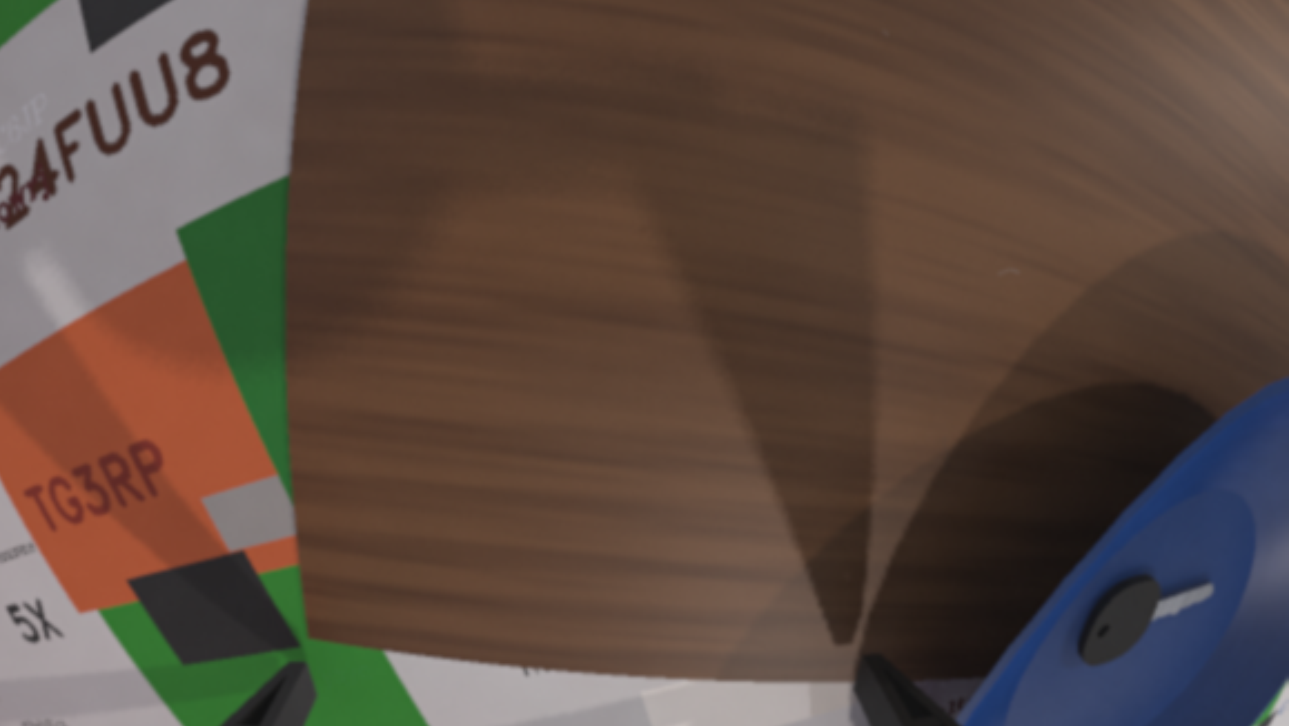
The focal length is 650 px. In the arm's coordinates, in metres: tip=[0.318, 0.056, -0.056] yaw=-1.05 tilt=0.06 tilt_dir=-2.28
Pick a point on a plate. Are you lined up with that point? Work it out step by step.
Plate: pixel (1185, 662)
Going straight down, the gripper lands at: (584, 668)
Offset right in the image ≈ 0.186 m
Offset up in the image ≈ -0.027 m
Image right, in the arm's axes = (cos(yaw), sin(yaw)) = (cos(-1.05), sin(-1.05)) = (0.498, -0.867)
Image up, in the arm's axes = (-sin(yaw), cos(yaw)) = (0.867, 0.498)
Move = offset right × image right + offset up × image up = 0.186 × (0.498, -0.867) + (-0.027) × (0.867, 0.498) = (0.069, -0.175) m
Target = tip + move = (0.318, 0.056) + (0.069, -0.175) = (0.387, -0.119) m
Distance to move = √(0.069² + (-0.175)²) = 0.188 m
Lined up (within 0.02 m)? 0.188 ≥ 0.02, so no
